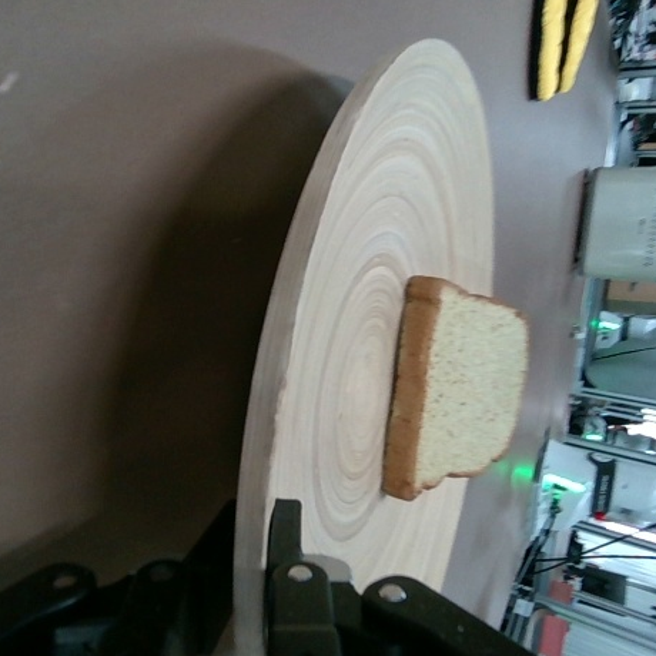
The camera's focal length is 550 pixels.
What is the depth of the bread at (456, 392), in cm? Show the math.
Physical span: about 9.7 cm
Endpoints: (444, 480), (470, 294)
Span in the image = sqrt((470 - 444)^2 + (480 - 294)^2) = 188 px
Distance = focal length * physical span / span in the image = 550 * 9.7 / 188 = 28.4 cm
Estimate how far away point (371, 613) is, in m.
0.107
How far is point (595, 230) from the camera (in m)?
1.225
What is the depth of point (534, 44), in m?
0.552
